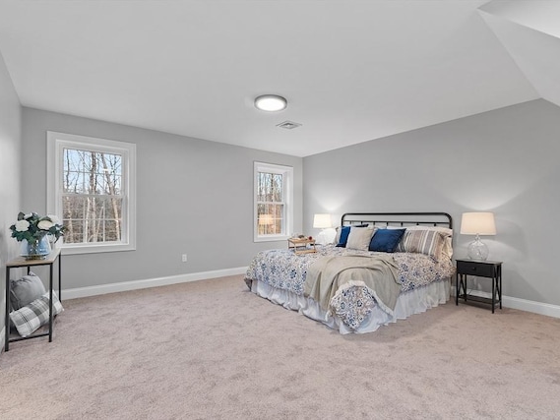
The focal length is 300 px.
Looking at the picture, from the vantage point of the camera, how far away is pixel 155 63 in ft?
9.20

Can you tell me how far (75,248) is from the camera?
423 cm

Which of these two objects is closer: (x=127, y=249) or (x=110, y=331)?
(x=110, y=331)

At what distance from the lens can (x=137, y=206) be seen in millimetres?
4754

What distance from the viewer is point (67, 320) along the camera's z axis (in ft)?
10.9

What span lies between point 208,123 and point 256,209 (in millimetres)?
2147

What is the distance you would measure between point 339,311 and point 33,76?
3848 mm

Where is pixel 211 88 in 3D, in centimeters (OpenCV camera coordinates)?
(-75, -133, 331)

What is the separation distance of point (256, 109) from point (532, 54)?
110 inches

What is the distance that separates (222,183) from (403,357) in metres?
4.24

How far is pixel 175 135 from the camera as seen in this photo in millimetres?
5155

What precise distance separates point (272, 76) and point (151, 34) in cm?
114

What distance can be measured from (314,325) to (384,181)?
3067 mm

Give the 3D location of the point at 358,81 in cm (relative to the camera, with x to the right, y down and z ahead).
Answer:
(82, -134, 311)

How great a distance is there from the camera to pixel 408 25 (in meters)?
2.21

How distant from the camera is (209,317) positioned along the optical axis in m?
3.41

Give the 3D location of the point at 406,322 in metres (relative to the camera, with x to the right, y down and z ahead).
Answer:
(1.39, 1.22, 3.26)

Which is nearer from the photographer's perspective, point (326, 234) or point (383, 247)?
point (383, 247)

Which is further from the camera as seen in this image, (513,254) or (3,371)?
(513,254)

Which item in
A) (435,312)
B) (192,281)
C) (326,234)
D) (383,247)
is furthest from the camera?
(326,234)

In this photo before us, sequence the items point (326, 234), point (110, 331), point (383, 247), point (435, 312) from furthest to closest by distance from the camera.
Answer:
1. point (326, 234)
2. point (383, 247)
3. point (435, 312)
4. point (110, 331)

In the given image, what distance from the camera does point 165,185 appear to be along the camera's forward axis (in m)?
5.04

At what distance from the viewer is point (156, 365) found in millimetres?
2336
